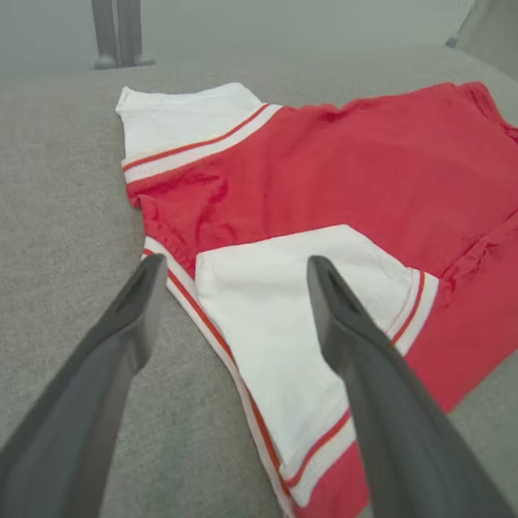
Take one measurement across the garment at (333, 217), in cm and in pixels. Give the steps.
Actual size ≈ 31.5 cm
Opposite edges: (211, 89), (485, 375)
Size in pixels = √((485 - 211)² + (375 - 89)²) = 396 px
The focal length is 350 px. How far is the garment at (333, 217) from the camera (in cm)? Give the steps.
Distance = focal length · actual size / size in pixels = 350 · 31.5 / 396 = 27.8 cm
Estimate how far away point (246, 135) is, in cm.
28.7
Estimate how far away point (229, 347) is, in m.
0.19
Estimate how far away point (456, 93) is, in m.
0.39
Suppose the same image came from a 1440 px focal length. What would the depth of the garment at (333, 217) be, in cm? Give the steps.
Distance = focal length · actual size / size in pixels = 1440 · 31.5 / 396 = 114.5 cm
